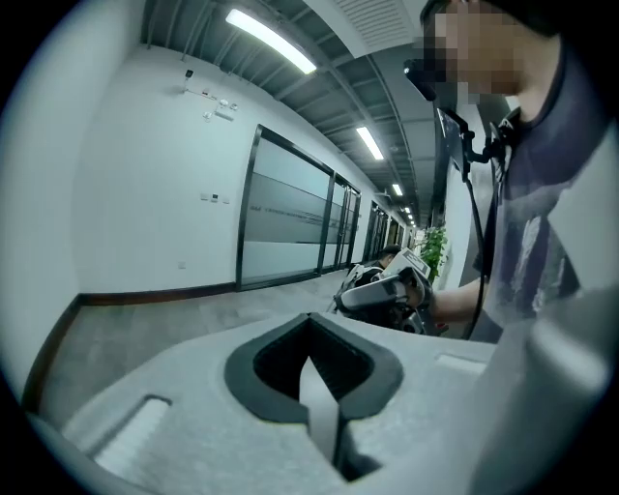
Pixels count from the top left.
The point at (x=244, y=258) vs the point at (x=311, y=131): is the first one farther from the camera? No
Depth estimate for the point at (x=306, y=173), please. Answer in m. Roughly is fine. 2.8 m
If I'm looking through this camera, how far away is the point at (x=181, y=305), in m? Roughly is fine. 1.4 m
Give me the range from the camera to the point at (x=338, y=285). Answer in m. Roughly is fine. 3.1 m
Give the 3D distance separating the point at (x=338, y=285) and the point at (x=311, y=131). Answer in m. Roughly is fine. 3.4 m
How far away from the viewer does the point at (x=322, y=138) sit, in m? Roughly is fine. 2.9 m
